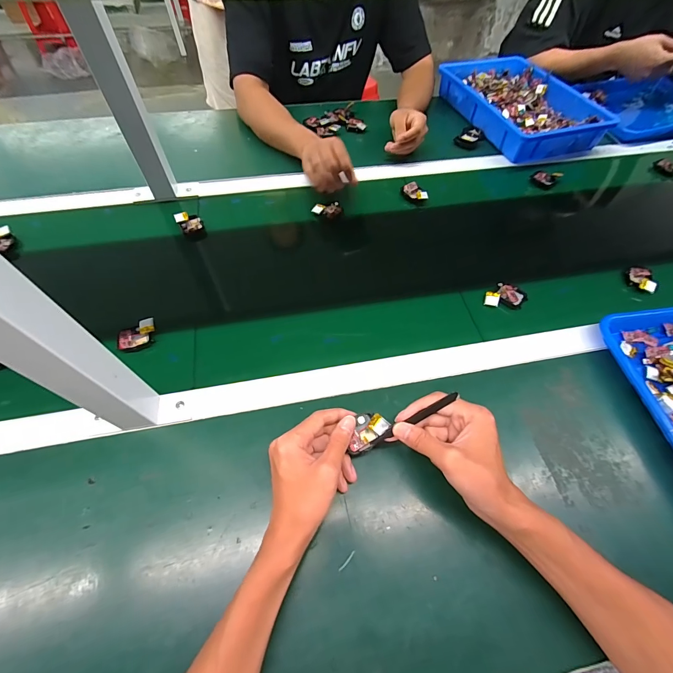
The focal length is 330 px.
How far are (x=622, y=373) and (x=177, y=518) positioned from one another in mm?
586

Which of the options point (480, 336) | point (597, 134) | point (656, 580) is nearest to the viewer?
point (656, 580)

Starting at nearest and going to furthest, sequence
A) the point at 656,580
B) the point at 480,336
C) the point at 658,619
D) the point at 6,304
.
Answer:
the point at 6,304 < the point at 658,619 < the point at 656,580 < the point at 480,336

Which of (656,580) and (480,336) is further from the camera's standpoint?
(480,336)

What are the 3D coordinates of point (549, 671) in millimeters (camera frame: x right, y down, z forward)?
(189, 297, 296)

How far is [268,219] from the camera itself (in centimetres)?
64.1

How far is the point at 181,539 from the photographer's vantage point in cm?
34.4

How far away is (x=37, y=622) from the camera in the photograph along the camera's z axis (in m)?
0.30

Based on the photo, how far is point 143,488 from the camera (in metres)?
0.37

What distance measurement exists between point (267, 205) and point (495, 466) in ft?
1.83

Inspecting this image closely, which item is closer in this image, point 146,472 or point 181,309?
point 146,472

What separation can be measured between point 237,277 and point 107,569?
27.89 inches

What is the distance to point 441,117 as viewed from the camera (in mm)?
810

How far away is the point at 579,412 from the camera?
1.401ft

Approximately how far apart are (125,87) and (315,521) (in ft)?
2.04

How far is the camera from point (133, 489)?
36.7 centimetres

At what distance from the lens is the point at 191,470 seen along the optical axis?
0.38 meters

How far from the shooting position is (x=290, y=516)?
305mm

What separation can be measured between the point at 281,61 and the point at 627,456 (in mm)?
1001

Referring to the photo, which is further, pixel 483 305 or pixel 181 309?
pixel 181 309

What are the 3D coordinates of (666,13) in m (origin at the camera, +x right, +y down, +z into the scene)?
(0.896, -0.878, 0.908)

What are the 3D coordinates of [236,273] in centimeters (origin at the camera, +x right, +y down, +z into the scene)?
(-27.4, -17.1, 91.5)

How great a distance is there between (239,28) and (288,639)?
3.355 ft
